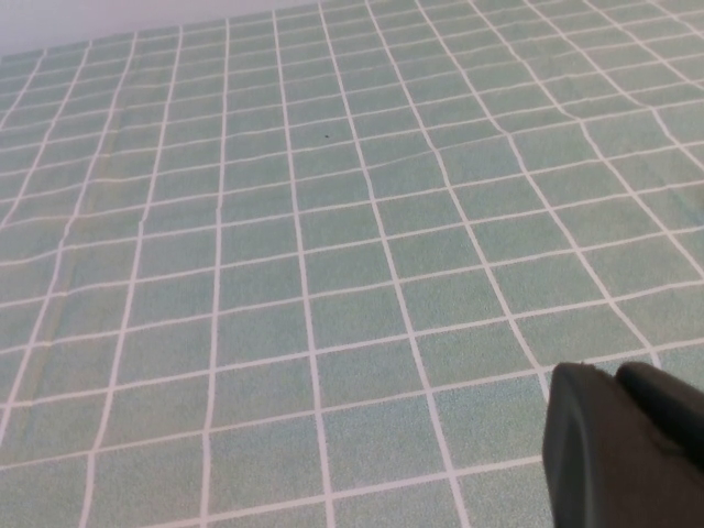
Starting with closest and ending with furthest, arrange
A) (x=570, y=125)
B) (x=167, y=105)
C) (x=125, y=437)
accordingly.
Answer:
(x=125, y=437) < (x=570, y=125) < (x=167, y=105)

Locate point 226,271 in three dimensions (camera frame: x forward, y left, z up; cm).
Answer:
(36.9, 6.8, 0.1)

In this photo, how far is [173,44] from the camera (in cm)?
64.8

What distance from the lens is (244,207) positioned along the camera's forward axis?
1.363 feet

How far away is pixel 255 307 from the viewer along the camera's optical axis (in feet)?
1.127

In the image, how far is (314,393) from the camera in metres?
0.295

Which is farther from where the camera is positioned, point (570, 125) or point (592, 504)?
point (570, 125)

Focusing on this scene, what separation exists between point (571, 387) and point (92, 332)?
0.970ft

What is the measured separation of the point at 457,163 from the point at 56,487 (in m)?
0.288

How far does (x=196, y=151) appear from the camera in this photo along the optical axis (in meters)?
0.480

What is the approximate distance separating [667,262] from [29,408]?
1.026 ft

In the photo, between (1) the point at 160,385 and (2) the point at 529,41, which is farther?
(2) the point at 529,41

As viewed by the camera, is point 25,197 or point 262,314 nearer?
point 262,314

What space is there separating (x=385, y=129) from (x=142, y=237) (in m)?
0.183

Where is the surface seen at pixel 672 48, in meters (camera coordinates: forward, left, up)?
(0.512, -0.248, 0.171)

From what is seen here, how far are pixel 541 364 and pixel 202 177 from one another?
0.264 m

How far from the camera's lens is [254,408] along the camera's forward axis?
0.292 m

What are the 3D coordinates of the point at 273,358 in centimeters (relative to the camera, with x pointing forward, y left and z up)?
(31.4, 3.5, -4.1)

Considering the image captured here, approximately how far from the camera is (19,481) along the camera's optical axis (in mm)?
279

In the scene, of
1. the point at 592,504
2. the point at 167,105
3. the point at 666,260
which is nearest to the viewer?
the point at 592,504

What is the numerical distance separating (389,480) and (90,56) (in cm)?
56.0

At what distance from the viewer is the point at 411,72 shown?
1.756ft

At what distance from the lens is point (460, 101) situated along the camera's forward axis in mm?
487
